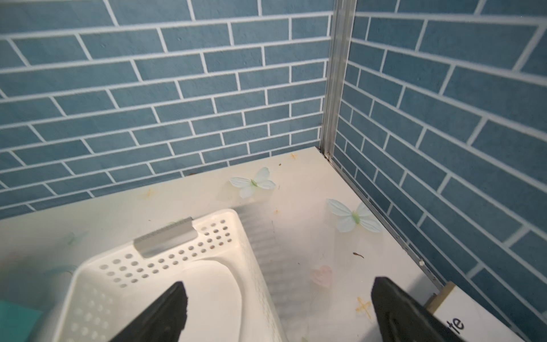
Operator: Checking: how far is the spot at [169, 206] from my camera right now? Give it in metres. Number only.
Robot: 0.439
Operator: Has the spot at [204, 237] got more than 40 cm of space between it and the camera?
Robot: No.
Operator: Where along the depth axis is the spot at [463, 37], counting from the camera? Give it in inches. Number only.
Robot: 9.8
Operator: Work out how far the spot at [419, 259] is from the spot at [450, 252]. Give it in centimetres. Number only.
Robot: 5.3
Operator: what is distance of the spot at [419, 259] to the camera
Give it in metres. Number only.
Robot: 0.356
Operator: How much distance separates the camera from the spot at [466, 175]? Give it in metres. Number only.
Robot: 0.272
